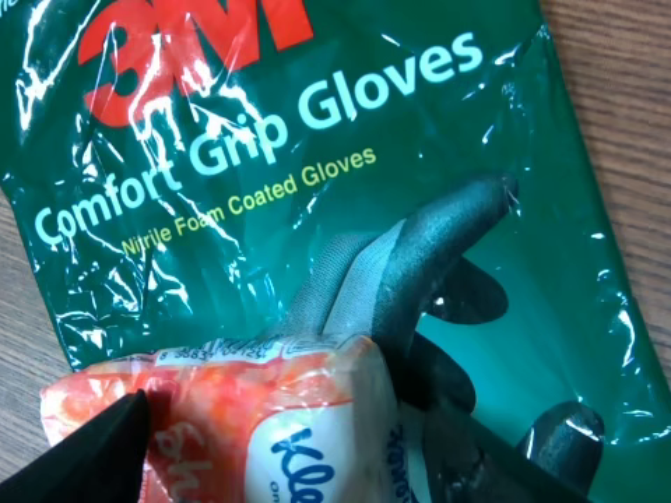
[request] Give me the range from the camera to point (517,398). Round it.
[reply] 10 cm.
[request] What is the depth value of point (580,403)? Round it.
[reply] 10 cm.
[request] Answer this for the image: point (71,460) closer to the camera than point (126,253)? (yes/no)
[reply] Yes.
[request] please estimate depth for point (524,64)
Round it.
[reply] 10 cm.
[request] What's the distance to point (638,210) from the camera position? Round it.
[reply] 11 cm.
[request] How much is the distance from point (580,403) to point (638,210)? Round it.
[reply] 4 cm.
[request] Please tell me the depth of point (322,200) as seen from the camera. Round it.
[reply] 10 cm.
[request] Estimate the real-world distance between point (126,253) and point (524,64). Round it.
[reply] 10 cm.
